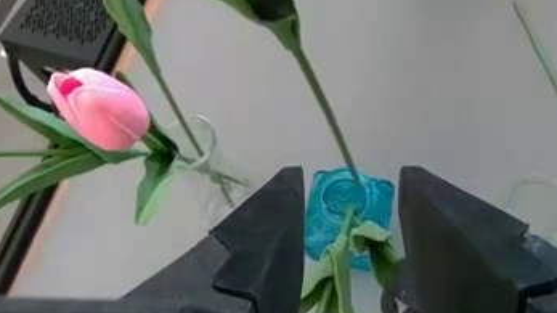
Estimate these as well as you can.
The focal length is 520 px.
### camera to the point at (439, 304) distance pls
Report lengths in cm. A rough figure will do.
9 cm

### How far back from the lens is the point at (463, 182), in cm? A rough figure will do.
50 cm

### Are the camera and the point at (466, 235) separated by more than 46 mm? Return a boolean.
true

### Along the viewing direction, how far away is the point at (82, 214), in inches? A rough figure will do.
22 in

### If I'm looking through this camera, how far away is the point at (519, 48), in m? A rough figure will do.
0.55 m

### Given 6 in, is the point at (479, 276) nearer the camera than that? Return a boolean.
true

